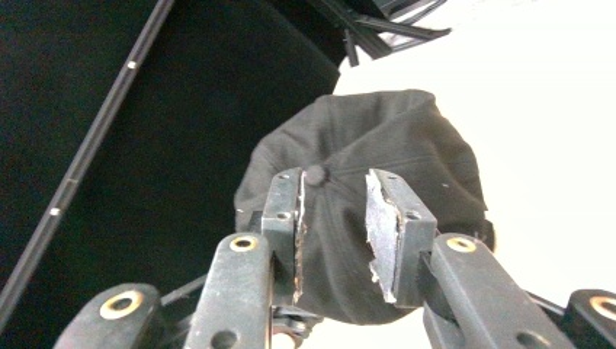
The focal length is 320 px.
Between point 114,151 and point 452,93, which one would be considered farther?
point 114,151

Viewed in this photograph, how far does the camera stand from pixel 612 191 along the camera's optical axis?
0.292 metres

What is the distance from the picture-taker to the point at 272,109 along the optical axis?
135.4cm

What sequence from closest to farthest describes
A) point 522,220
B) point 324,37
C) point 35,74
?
point 522,220, point 35,74, point 324,37

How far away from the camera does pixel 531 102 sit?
38.1cm

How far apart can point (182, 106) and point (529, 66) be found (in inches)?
41.59

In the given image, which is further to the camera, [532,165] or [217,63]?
[217,63]

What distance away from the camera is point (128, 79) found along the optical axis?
1025 millimetres

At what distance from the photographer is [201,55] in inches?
45.83

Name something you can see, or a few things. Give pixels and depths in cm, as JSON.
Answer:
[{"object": "cap", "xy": [407, 146], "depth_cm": 22.2}]

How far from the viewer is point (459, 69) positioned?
0.487 m

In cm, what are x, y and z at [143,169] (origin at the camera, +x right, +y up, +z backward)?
(-57.1, 2.1, -109.7)

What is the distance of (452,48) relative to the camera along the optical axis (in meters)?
0.515

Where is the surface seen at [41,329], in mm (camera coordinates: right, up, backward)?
(-837, -486, -989)

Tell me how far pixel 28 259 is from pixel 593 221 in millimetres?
1289

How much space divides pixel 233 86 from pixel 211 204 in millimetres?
474

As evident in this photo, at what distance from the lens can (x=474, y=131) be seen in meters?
0.426

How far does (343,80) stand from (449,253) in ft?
2.363
